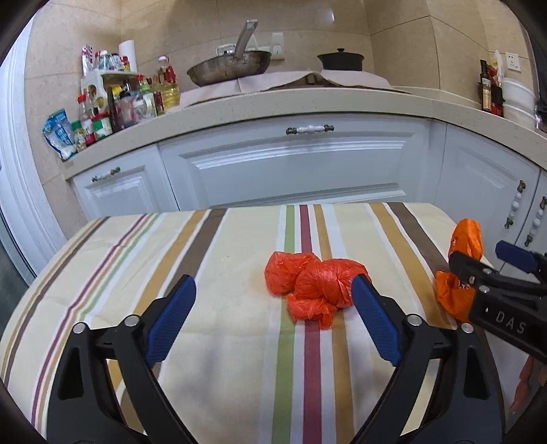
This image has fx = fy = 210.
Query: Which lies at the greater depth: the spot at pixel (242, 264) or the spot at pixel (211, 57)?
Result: The spot at pixel (211, 57).
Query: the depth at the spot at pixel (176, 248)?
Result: 26.3 centimeters.
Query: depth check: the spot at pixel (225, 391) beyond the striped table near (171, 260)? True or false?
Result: False.
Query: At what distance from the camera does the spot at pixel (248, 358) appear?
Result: 13.4 centimeters.
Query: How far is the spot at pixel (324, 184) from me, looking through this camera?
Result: 55.9 centimeters.
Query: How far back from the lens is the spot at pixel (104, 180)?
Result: 47.8 centimeters.
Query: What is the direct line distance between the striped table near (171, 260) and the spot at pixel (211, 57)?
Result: 99.4 centimeters.
